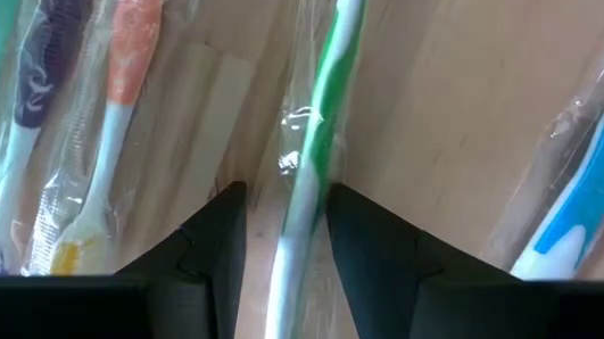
Between the purple toothbrush at column 41, row 68 and the green-and-white toothbrush at column 331, row 80, the closer to the fingers is the green-and-white toothbrush.
